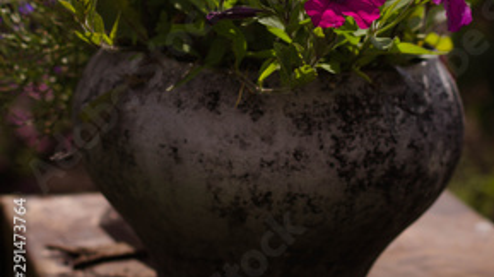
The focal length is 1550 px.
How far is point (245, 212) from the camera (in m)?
1.21
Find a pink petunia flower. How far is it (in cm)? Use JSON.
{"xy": [341, 0], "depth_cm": 113.6}
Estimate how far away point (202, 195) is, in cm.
120.4
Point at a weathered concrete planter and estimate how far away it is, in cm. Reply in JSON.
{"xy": [270, 178], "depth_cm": 119.5}
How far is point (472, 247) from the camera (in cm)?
152.4
